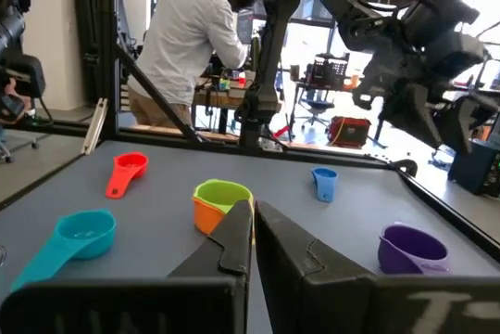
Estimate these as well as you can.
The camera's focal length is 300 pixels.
Moving left or right — which one takes the gripper toward the blue measuring cup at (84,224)?

Left

Is the blue handle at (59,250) to the right of the tool center point of the end effector? True or false?

False

Gripper should approach the blue handle. Up or down in the image?

Down

